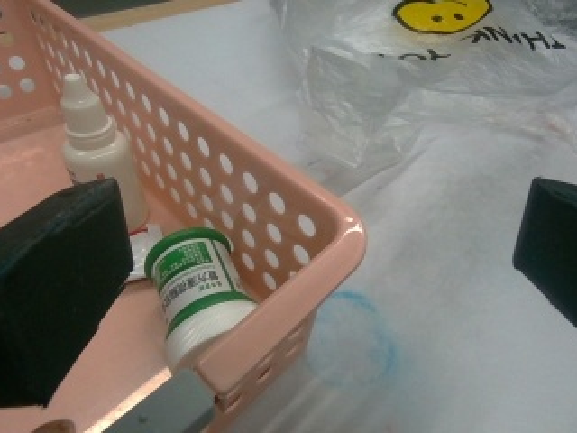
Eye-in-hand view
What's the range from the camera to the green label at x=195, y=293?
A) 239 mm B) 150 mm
B)
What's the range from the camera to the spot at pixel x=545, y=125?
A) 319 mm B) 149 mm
A)
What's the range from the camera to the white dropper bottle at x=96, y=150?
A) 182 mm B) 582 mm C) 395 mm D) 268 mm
A)
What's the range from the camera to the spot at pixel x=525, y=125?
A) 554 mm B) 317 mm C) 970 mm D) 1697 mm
B)
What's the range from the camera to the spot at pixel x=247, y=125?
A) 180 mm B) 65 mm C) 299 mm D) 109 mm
C)
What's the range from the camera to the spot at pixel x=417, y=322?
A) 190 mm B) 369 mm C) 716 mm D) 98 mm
A)
